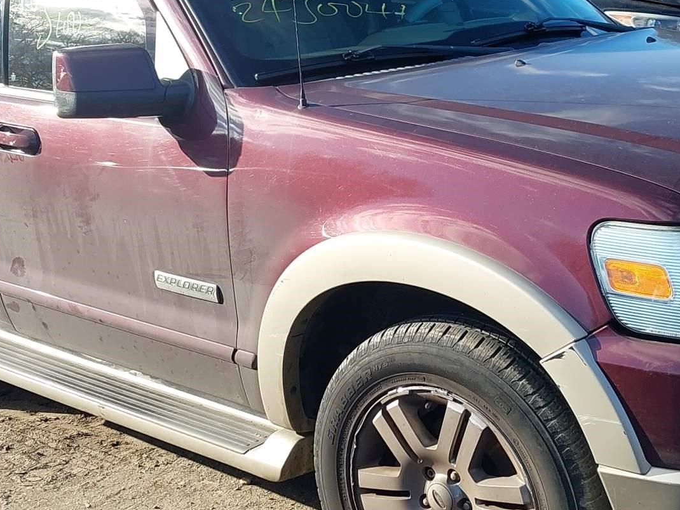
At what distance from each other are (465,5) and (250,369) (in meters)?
1.43

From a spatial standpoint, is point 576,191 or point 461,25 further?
point 461,25

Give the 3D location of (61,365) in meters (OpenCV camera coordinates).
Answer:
(-0.92, 0.37, 4.15)

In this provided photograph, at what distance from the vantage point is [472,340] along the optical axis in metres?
2.81

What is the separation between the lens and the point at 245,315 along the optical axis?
11.1 feet

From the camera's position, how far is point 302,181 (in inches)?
124

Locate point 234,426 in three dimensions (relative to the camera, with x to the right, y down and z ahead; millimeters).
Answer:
(-301, 489, 3550)

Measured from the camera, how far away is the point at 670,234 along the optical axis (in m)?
2.53

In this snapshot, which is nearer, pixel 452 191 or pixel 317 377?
pixel 452 191

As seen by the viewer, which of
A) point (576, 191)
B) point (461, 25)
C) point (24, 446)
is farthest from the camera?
point (24, 446)

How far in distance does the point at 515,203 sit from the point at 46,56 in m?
1.86

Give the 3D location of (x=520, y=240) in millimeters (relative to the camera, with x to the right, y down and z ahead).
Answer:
(394, -32, 2689)

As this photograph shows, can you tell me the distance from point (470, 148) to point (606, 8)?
624cm

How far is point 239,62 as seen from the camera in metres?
3.45

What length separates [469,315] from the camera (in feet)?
9.58

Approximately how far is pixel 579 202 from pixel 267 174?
93 centimetres

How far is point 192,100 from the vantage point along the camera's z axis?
133 inches

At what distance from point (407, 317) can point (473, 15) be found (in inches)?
48.0

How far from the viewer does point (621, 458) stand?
2.58m

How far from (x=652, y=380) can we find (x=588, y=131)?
65cm

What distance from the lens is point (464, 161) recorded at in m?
2.83

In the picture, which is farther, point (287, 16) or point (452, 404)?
point (287, 16)

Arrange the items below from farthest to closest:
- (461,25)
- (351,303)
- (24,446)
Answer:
(24,446) → (461,25) → (351,303)
